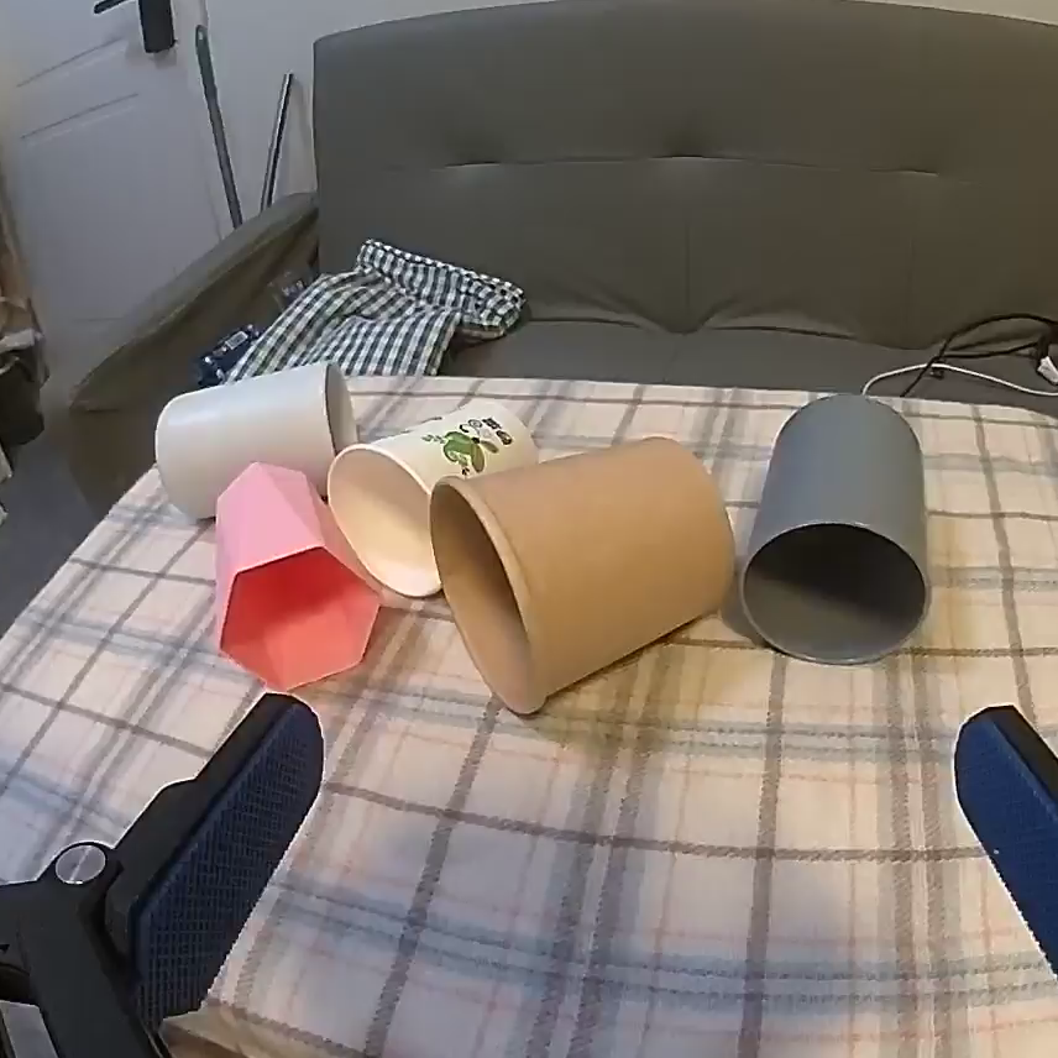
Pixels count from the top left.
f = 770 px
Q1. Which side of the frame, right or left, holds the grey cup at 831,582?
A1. right

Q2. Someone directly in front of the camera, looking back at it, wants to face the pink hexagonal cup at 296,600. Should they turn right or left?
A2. right

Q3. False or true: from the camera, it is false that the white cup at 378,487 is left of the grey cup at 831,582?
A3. false

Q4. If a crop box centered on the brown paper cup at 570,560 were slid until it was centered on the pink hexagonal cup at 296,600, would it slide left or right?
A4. left

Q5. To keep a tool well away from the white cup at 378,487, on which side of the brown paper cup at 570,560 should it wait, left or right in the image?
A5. right

